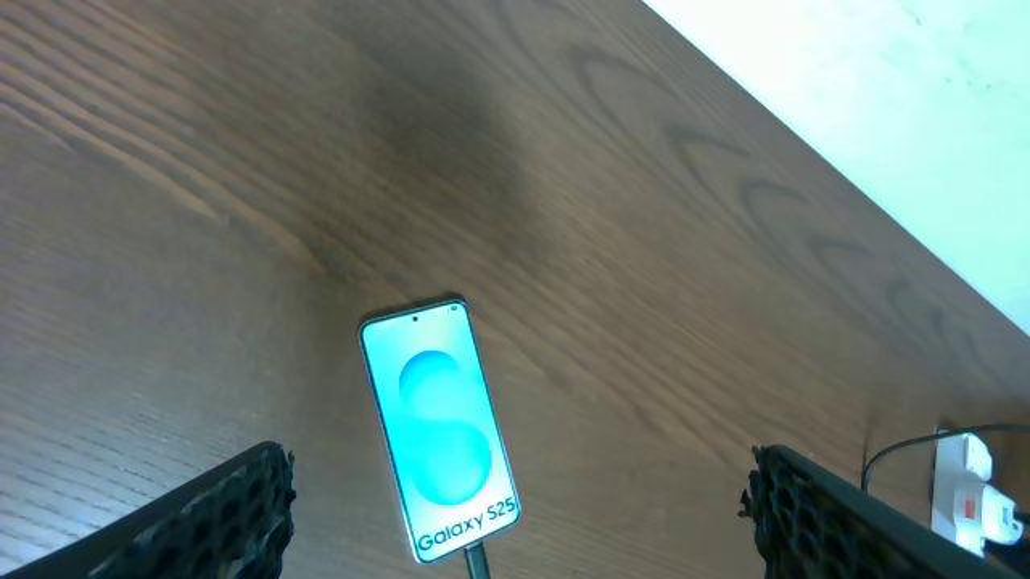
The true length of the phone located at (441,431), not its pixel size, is 14.6 cm.
